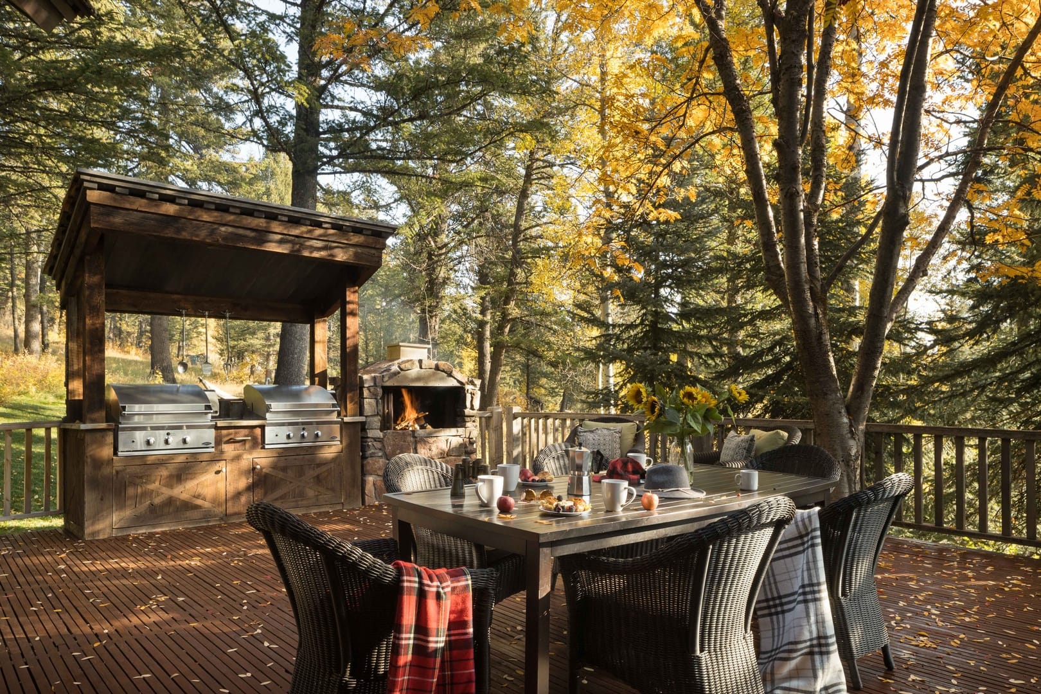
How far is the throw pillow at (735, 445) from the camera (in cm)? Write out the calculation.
Edges: (722, 447), (754, 447)
Real size ≈ 22.6 cm
Apparent size = 754 - 722 = 32 px
Focal length ≈ 690 px
Depth = focal length · real size / apparent size = 690 · 22.6 / 32 = 487.3 cm
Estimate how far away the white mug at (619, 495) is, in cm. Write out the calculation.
Edges: (602, 493), (636, 493)
Real size ≈ 11.8 cm
Apparent size = 636 - 602 = 34 px
Depth = focal length · real size / apparent size = 690 · 11.8 / 34 = 239.5 cm
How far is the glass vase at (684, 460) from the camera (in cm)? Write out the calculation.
Edges: (689, 437), (689, 483)
Real size ≈ 20.0 cm
Apparent size = 483 - 437 = 46 px
Depth = focal length · real size / apparent size = 690 · 20.0 / 46 = 300.0 cm
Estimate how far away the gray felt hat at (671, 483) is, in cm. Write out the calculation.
Edges: (646, 489), (705, 491)
Real size ≈ 24.5 cm
Apparent size = √((705 - 646)² + (491 - 489)²) = 59 px
Depth = focal length · real size / apparent size = 690 · 24.5 / 59 = 286.5 cm
